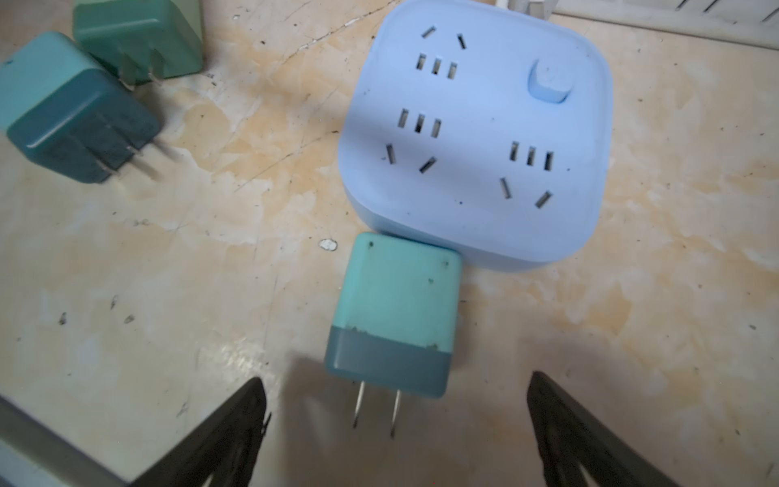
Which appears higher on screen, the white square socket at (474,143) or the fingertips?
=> the white square socket at (474,143)
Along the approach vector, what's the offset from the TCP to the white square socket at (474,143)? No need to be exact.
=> 0.04m
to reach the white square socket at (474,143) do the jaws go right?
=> yep
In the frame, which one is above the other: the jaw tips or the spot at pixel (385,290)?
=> the spot at pixel (385,290)
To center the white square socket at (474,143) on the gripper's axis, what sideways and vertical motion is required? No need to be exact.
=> right by 0.03m, up by 0.07m
